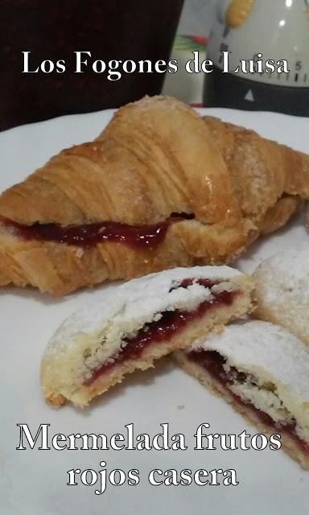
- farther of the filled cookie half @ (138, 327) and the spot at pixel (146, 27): spot at pixel (146, 27)
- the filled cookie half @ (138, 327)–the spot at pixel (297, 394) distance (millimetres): 53
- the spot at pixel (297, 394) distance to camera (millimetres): 303
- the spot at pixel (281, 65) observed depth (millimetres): 407
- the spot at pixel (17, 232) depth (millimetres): 341
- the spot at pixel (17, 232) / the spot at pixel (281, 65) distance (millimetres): 134
